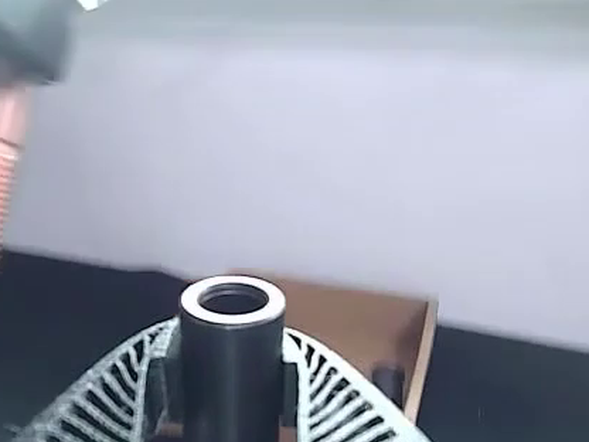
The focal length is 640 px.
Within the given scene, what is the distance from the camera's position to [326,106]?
0.48 meters

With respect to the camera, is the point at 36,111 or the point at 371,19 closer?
the point at 371,19

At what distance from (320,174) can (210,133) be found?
9.9 centimetres

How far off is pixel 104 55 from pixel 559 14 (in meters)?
0.34

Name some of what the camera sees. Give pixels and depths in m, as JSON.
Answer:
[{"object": "black sleeve", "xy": [231, 373], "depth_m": 0.119}]

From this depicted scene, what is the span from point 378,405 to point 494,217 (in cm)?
38.1

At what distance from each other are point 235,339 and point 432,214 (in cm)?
38.3

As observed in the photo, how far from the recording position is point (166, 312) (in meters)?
0.55

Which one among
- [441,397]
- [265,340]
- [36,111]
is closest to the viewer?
[265,340]

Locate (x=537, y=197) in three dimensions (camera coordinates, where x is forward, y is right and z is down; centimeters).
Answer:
(44.9, 16.3, -1.6)

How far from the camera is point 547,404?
16.95 inches

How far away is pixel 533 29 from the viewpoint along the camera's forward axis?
1.379 feet

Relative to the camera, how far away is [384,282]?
51.2 centimetres

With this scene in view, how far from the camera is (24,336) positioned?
49.9 cm

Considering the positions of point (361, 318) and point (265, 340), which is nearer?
point (265, 340)

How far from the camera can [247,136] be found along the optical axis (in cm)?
51.5

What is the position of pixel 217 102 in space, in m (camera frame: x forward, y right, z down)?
(0.513, -0.062, -0.095)

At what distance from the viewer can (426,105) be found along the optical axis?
0.46m
